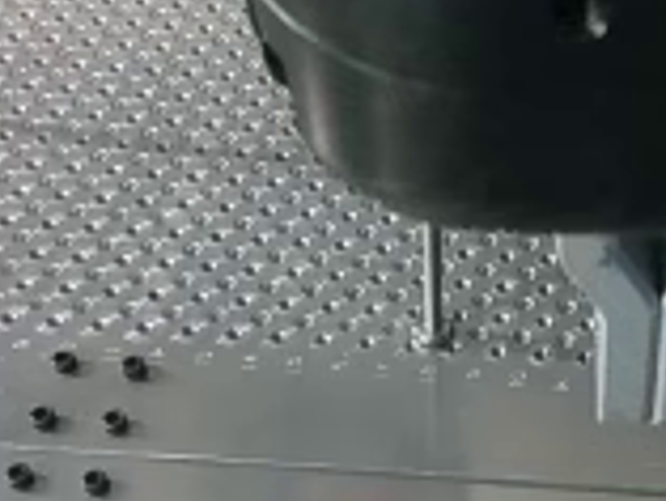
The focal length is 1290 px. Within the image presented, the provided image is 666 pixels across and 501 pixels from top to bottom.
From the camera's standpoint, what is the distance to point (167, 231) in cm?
64.9

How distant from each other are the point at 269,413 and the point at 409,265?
0.10 meters

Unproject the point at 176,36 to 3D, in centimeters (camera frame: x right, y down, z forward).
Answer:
(-8.6, -12.0, 75.8)

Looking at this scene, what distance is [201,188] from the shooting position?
0.67 meters

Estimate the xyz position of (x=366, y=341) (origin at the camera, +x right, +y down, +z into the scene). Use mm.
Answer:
(15, 42, 592)

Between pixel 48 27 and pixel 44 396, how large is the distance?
0.27 m

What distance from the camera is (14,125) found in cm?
71.1

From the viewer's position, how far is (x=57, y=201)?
0.67m

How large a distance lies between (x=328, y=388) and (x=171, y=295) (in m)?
0.09

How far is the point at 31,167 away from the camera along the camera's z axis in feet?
2.25

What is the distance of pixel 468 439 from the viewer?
548 mm

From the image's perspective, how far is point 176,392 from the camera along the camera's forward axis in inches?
22.74

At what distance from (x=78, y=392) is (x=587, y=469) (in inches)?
8.74

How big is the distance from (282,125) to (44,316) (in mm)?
163

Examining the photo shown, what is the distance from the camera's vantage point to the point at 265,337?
0.60m

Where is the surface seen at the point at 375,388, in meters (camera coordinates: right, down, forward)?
(0.018, 0.061, 0.571)

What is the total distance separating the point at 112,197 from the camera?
2.192ft

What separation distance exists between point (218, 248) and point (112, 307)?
0.06m
